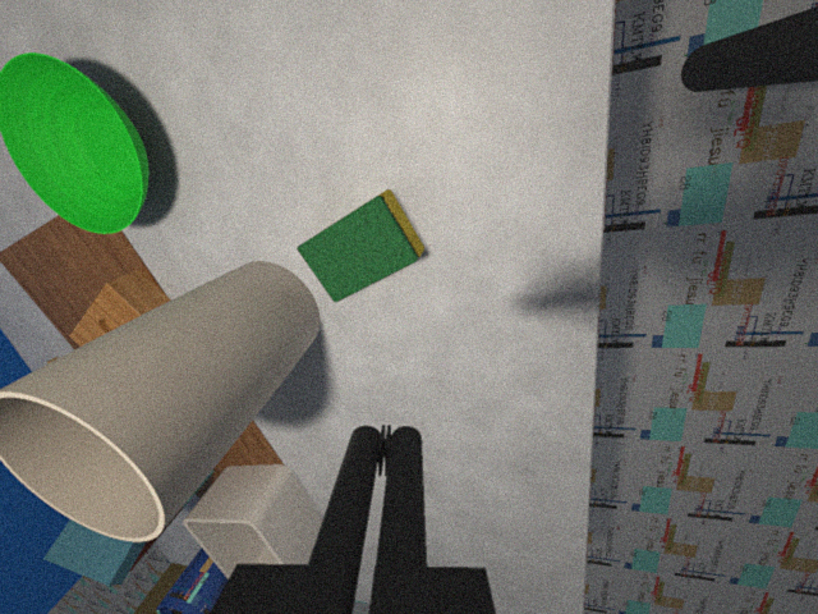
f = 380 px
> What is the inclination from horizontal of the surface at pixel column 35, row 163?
54 deg
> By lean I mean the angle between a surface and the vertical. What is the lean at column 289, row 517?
0 deg
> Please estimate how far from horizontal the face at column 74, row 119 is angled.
42 deg
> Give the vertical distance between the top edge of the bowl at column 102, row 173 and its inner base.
4.6 centimetres
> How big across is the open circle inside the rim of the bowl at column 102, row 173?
15.3 centimetres
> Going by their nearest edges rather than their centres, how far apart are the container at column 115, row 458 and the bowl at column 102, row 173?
8.8 centimetres
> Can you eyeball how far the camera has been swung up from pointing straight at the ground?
31 deg
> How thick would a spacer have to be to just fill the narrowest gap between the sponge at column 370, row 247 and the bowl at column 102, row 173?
15.2 centimetres
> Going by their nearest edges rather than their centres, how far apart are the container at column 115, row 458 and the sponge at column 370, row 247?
4.0 centimetres
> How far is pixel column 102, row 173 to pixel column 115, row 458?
30.3 centimetres
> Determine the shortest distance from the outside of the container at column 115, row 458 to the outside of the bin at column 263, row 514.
21.7 centimetres
